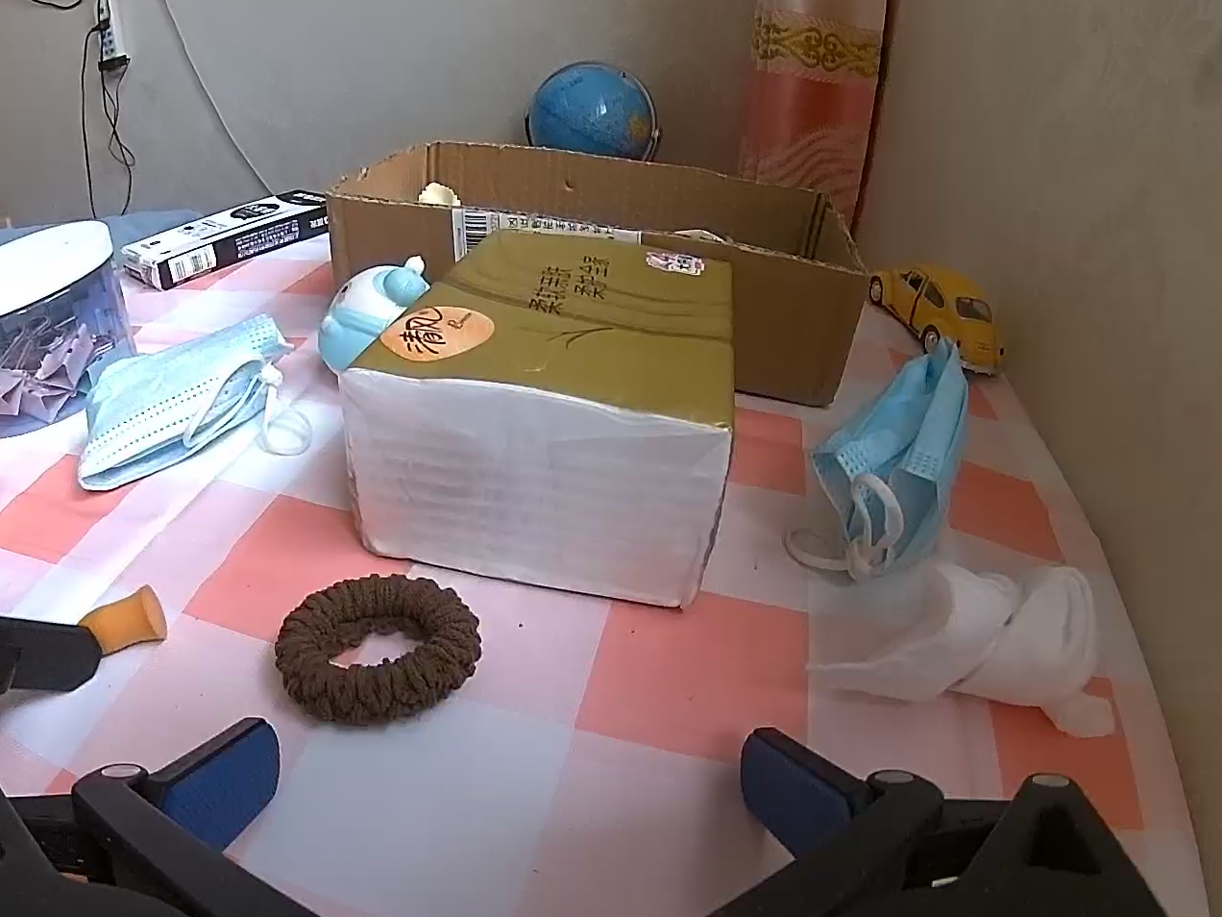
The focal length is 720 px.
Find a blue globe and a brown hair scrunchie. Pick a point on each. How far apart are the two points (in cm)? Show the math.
Blue globe: pixel (593, 108), depth: about 90.7 cm
Brown hair scrunchie: pixel (347, 611), depth: about 17.2 cm
Difference across the image: about 70.9 cm
Depth difference = 90.7 - 17.2 = 73.5 cm
Distance = sqrt(difference across the image^2 + depth difference^2) = sqrt(70.9^2 + 73.5^2) = 102.1 cm
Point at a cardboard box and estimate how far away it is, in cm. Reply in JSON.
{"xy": [801, 282], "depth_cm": 24.5}
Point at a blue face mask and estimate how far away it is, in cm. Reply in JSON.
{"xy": [886, 468], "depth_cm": 17.6}
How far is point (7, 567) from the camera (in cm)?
19.6
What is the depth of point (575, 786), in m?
0.150
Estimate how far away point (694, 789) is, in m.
0.150
